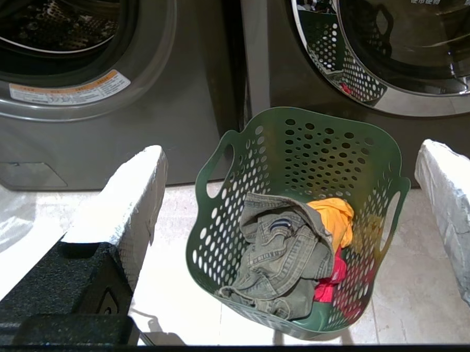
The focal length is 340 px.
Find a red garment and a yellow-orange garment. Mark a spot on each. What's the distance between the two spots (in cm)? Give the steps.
Red garment: pixel (320, 290), depth ≈ 72.6 cm
Yellow-orange garment: pixel (336, 212), depth ≈ 75.3 cm
Difference in the image plane ≈ 17.1 cm
Depth difference = 75.3 - 72.6 = 2.7 cm
Straight-line distance = √(difference in the image plane² + depth difference²) = √(17.1² + 2.7²) = 17.3 cm
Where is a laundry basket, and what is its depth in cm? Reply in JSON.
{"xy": [311, 155], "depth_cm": 75.1}
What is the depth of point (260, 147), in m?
0.705
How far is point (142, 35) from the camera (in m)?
0.589
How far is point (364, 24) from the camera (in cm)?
51.0
